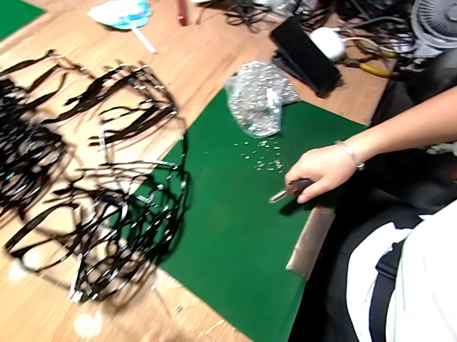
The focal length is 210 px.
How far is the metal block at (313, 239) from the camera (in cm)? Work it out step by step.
Edges: (325, 207), (295, 274)
Actual span: about 11.8 cm
Span in the image = sqrt((325 - 295)^2 + (274 - 207)^2) = 73 px
Distance from the camera = focal length * actual span / span in the image = 210 * 11.8 / 73 = 33.9 cm
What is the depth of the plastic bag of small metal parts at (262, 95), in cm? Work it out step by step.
Edges: (229, 77), (279, 131)
Actual span: about 15.3 cm
Span in the image = sqrt((279 - 229)^2 + (131 - 77)^2) = 74 px
Distance from the camera = focal length * actual span / span in the image = 210 * 15.3 / 74 = 43.4 cm
